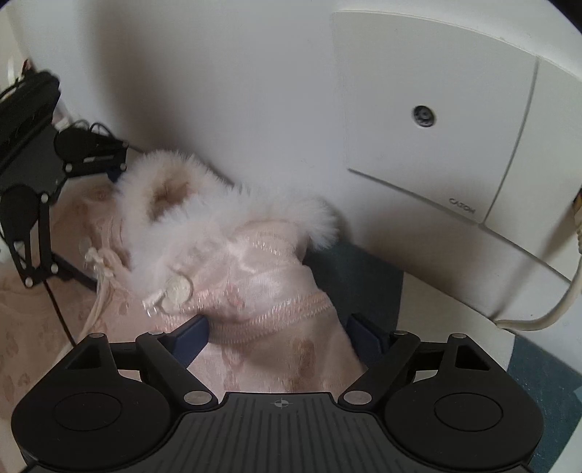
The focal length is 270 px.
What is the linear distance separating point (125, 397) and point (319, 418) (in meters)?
0.044

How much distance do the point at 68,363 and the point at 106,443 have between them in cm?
3.6

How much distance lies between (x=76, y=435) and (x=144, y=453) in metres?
0.017

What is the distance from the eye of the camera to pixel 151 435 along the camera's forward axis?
43 millimetres

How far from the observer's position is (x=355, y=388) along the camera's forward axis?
0.202ft

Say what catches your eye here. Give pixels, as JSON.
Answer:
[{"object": "white wall", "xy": [236, 73]}, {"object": "white fur collar", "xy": [204, 204]}, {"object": "white knot button", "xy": [178, 287]}]

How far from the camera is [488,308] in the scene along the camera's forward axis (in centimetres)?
16.4

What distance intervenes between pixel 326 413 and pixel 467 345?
56 millimetres

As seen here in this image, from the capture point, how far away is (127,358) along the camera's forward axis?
0.262 feet

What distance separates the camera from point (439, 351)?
0.253 feet

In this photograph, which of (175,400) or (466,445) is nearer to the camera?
(466,445)

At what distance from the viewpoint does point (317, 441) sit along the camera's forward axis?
1.75 inches

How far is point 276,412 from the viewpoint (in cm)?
5.3

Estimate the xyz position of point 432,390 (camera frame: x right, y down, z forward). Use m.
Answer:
(0.039, 0.032, 0.054)

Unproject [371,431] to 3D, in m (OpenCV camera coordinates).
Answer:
(0.020, 0.035, 0.045)

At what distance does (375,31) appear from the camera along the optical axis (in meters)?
0.096
